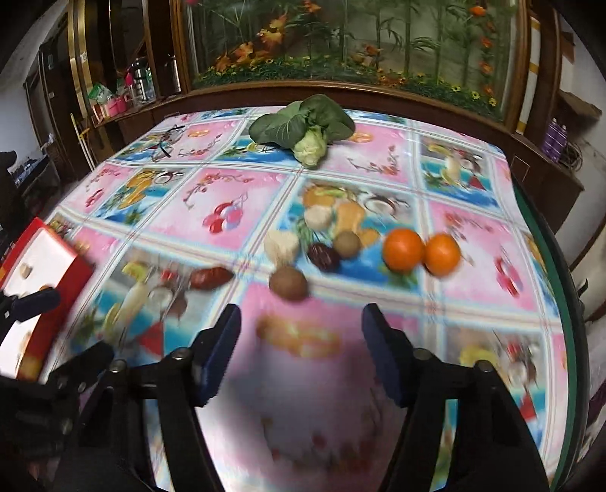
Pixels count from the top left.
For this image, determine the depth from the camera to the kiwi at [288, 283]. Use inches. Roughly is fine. 5 inches
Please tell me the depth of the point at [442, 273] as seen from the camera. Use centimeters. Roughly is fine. 15 centimeters
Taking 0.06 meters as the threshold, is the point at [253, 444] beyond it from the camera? yes
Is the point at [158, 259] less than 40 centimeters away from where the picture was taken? yes
